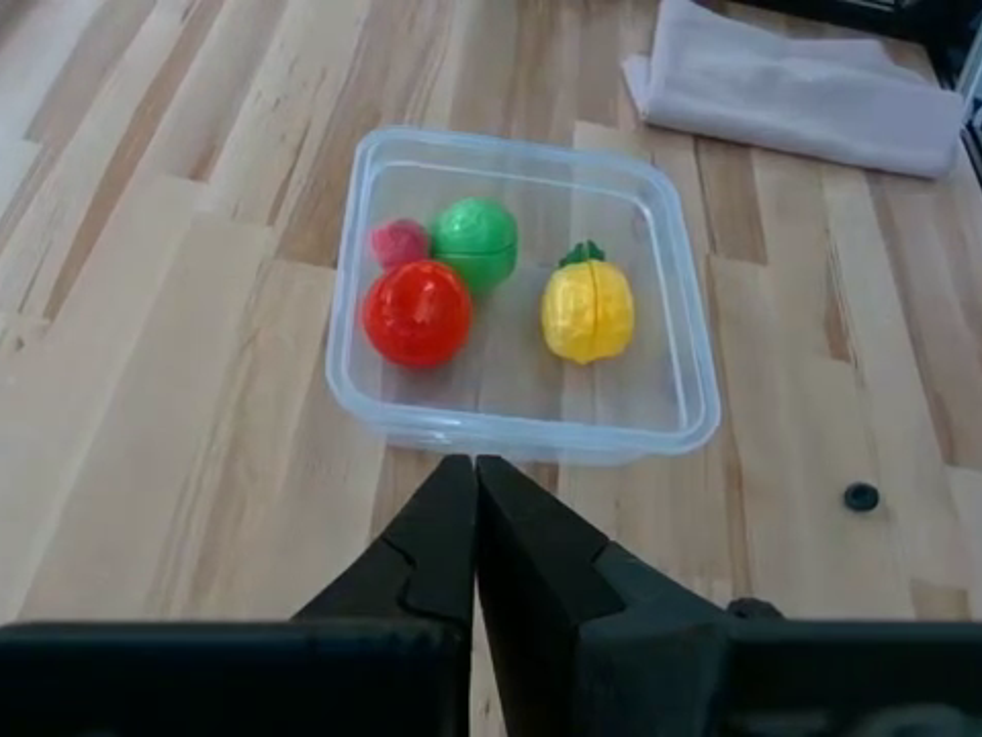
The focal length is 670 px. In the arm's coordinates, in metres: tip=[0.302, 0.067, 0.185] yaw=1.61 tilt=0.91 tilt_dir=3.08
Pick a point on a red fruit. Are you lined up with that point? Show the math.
Red fruit: at (416, 316)
Going straight down, the gripper lands at: (390, 668)
Error right in the image ≈ 0.005 m
Error up in the image ≈ 0.154 m
Image right, in the arm's axes = (cos(yaw), sin(yaw)) = (cos(1.61), sin(1.61)) = (-0.039, 0.999)
Image up, in the arm's axes = (-sin(yaw), cos(yaw)) = (-0.999, -0.039)
Move = error right × image right + error up × image up = 0.005 × (-0.039, 0.999) + 0.154 × (-0.999, -0.039) = (-0.154, -0.001) m
Target = tip + move = (0.302, 0.067) + (-0.154, -0.001) = (0.148, 0.066) m
Distance to move = √((-0.154)² + (-0.001)²) = 0.154 m
Lined up (within 0.02 m)? 0.154 ≥ 0.02, so no
